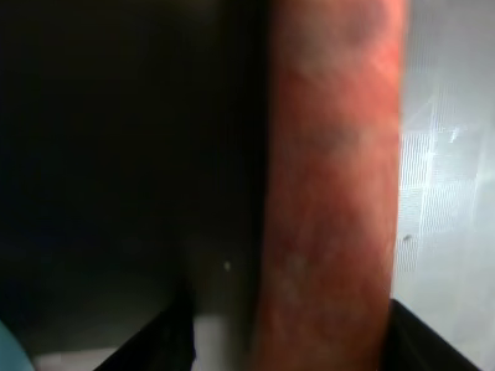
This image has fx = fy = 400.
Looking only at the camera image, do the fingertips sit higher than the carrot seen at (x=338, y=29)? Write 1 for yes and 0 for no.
0
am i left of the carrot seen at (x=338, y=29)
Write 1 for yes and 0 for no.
1
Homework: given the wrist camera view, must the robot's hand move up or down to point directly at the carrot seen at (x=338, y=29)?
up
